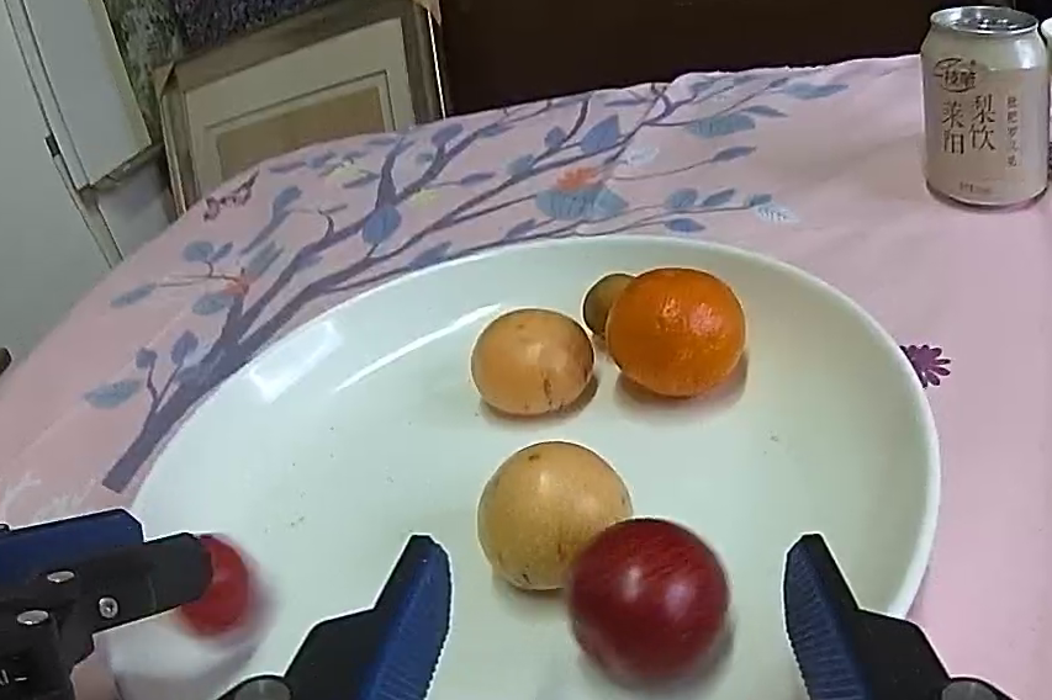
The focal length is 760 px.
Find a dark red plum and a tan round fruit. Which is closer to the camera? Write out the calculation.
Dark red plum: pixel (650, 599), depth ≈ 15.9 cm
Tan round fruit: pixel (533, 361), depth ≈ 26.0 cm
Depths: 15.9 < 26.0
Closer to the camera: dark red plum
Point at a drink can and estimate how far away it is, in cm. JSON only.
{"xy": [983, 106], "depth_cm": 30.6}
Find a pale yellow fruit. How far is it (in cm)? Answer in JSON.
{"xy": [555, 513], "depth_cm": 19.1}
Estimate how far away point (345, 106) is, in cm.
117.1
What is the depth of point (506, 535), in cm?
19.4
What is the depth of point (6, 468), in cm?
32.3
